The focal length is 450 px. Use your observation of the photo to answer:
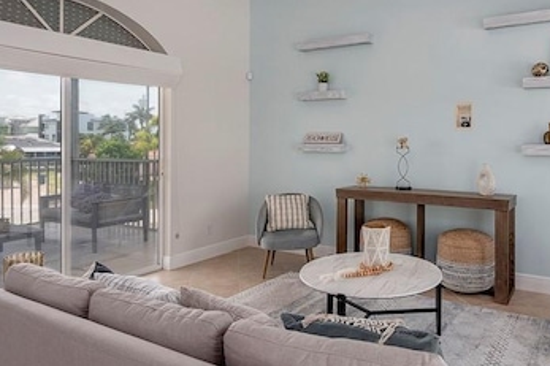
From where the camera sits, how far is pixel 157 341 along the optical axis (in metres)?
1.43

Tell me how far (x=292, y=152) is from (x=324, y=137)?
20.3 inches

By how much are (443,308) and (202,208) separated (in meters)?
2.81

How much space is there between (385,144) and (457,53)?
1.14m

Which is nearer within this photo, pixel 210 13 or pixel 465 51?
pixel 465 51

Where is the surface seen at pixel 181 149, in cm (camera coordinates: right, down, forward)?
(-90, -36, 487)

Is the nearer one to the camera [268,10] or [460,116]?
[460,116]

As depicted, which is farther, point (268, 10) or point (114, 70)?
point (268, 10)

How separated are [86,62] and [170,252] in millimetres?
1944

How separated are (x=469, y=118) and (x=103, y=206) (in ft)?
11.4

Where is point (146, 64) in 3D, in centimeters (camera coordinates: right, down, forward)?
(-115, -112, 445)

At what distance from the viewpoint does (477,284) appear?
3.50 m

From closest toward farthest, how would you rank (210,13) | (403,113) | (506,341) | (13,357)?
(13,357) → (506,341) → (403,113) → (210,13)

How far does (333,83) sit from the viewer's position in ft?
15.7

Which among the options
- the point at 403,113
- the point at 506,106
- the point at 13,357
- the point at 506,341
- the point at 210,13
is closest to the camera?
the point at 13,357

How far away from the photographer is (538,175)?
3.48 meters

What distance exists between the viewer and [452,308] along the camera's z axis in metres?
3.30

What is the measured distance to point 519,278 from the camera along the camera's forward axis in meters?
3.62

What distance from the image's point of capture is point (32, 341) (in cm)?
166

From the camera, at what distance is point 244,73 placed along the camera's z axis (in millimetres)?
5491

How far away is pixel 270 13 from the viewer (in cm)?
528

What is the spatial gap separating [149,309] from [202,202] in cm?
364

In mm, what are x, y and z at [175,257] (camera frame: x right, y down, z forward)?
(-946, 733, 4900)
